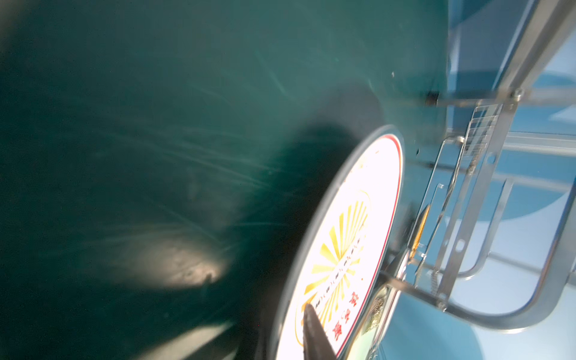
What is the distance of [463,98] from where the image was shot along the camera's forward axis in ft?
0.816

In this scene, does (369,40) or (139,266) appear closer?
(139,266)

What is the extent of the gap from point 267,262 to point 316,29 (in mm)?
86

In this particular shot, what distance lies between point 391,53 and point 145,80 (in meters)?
0.142

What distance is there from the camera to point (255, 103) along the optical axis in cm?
6.1

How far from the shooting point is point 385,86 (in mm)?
135

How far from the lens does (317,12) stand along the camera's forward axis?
0.229 ft

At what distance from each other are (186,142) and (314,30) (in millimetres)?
59

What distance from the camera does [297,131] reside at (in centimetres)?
7.9

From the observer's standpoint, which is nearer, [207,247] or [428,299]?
[207,247]

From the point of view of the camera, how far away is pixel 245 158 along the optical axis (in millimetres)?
65

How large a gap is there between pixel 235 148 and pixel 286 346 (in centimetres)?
7.6

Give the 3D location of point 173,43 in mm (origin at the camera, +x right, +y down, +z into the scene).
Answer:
(-23, -31, 43)

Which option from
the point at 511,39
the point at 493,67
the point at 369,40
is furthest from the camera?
the point at 493,67

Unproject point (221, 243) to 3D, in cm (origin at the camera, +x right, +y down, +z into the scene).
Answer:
(-2.1, 1.4, 6.7)

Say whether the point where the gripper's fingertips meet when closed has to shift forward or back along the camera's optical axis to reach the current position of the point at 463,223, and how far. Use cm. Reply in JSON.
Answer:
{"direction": "forward", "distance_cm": 14.6}

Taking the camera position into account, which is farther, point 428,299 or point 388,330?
point 388,330

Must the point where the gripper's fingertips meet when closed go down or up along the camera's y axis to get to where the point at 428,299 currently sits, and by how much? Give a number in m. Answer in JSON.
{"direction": "down", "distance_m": 0.060}

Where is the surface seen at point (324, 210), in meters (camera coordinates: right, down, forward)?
(0.016, 0.004, 0.079)

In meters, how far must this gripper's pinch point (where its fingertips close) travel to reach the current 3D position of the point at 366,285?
0.146

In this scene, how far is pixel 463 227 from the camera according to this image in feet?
0.781

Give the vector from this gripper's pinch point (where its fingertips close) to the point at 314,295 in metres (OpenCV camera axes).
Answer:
(0.020, 0.003, 0.028)

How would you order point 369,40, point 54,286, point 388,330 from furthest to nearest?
point 388,330, point 369,40, point 54,286

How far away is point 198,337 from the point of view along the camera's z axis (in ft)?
0.232

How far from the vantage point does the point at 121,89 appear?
0.039 meters

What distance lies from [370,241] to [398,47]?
0.465 feet

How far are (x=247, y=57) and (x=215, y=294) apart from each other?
0.071 meters
